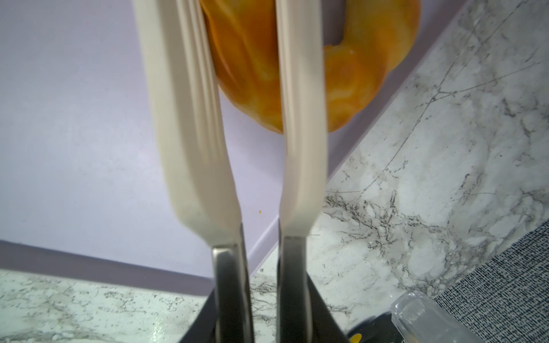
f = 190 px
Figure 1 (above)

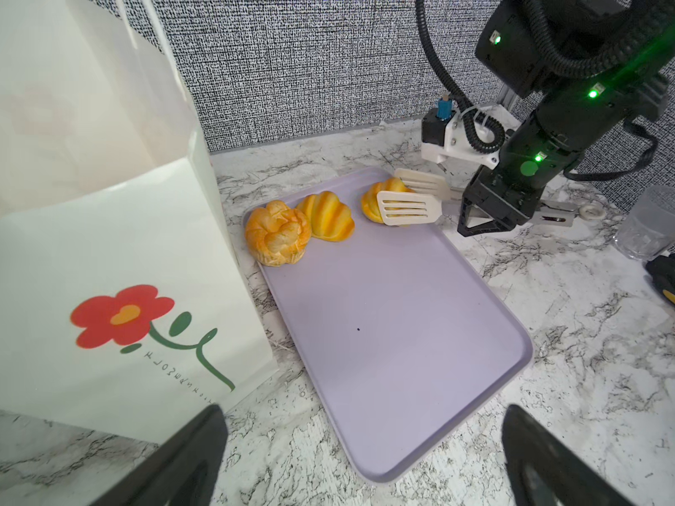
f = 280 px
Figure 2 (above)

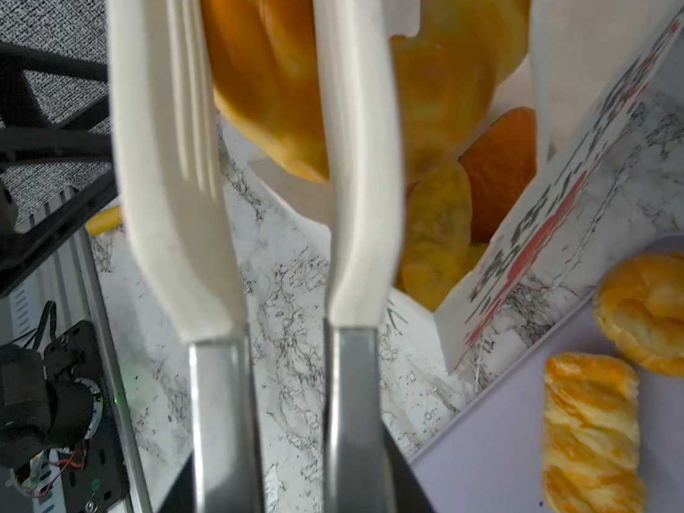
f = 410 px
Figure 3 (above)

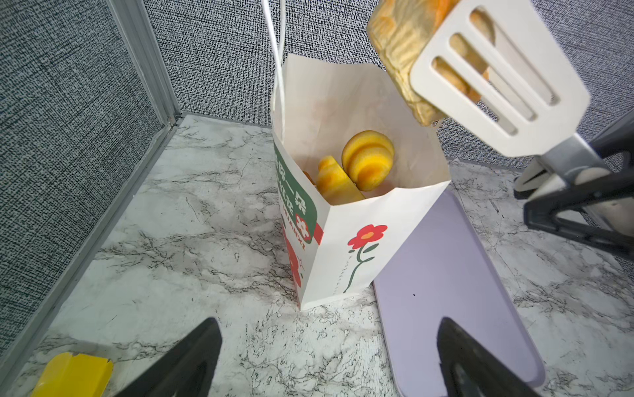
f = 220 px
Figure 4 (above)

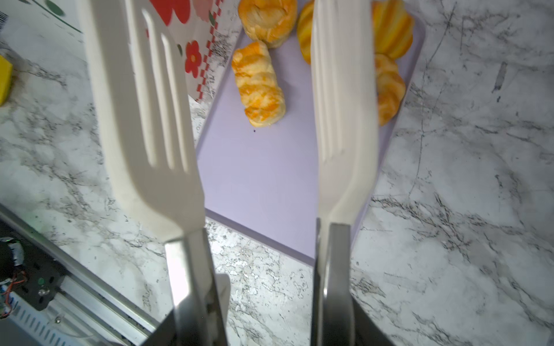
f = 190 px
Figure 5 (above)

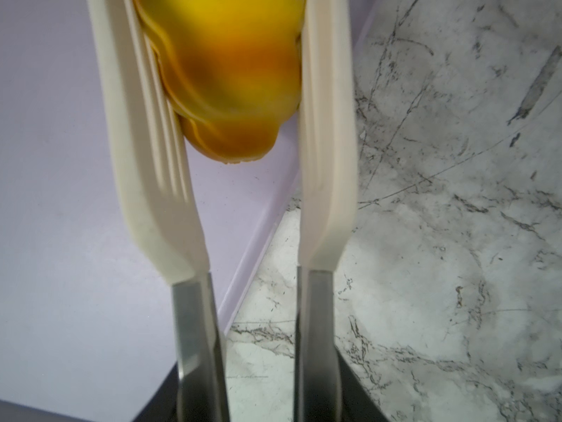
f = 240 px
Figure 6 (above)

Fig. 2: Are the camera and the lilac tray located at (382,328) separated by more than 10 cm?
yes
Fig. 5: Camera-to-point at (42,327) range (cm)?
32.5 cm
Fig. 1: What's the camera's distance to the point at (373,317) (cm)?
31.9 cm
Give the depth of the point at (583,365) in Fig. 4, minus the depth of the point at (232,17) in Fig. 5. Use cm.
5.3 cm
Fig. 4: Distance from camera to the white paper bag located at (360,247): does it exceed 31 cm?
no
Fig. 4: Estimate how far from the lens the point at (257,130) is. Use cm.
56.2 cm
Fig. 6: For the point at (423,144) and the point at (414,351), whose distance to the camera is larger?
the point at (414,351)
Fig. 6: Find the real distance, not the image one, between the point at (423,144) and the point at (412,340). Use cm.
14.5 cm
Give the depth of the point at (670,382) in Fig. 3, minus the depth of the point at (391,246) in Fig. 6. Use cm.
18.7 cm
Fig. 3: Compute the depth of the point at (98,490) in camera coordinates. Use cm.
44.3 cm
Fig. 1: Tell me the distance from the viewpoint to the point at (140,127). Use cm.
10.5 cm
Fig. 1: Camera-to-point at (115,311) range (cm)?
17.4 cm
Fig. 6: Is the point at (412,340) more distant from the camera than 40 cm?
no
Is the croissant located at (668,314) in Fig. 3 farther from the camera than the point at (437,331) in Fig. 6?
yes
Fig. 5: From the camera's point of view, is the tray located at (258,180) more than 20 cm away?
yes
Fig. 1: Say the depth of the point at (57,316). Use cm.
16.1 cm
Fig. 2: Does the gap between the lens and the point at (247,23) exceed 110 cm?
no
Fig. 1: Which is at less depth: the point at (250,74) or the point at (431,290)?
the point at (250,74)
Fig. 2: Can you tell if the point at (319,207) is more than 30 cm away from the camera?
yes
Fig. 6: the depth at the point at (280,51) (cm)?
6.4 cm
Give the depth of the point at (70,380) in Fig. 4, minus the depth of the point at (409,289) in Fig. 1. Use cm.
-6.2 cm
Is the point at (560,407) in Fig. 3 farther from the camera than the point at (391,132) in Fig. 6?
yes
